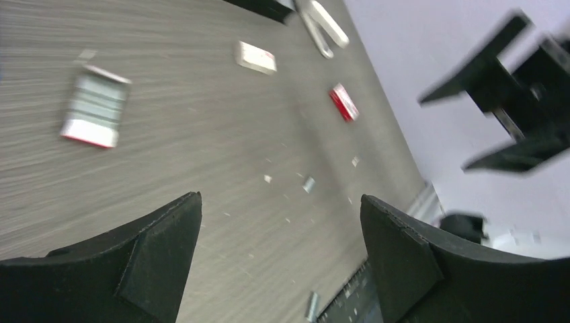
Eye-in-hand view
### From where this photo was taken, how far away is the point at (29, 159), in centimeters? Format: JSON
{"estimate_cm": 22.6}

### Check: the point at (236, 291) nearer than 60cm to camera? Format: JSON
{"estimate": true}

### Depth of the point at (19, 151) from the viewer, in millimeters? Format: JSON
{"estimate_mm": 223}

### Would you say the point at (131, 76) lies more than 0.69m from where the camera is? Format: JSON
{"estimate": false}

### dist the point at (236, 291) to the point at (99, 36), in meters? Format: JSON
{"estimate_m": 0.301}

